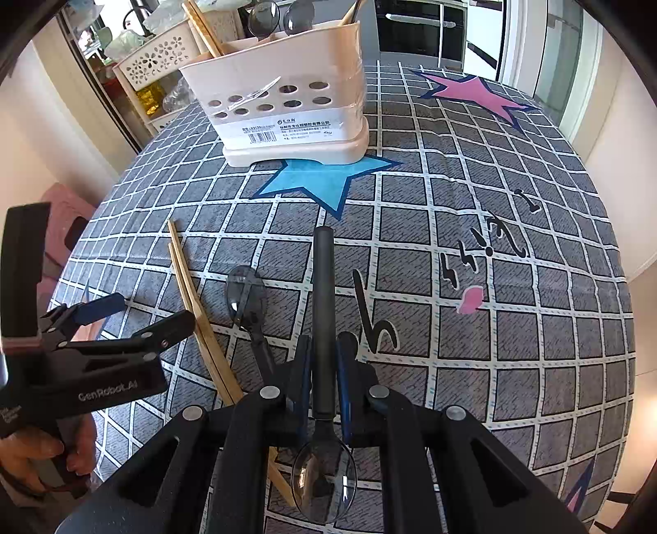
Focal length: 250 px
Do you have the black-handled spoon in sight? Answer in JSON. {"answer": true}
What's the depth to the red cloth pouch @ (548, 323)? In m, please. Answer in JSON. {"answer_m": null}
Is the spot at pixel (472, 377) nearer the camera than the spot at pixel (454, 300), or is it the reverse? Answer in JSON. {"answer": "spot at pixel (472, 377)"}
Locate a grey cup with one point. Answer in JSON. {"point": null}
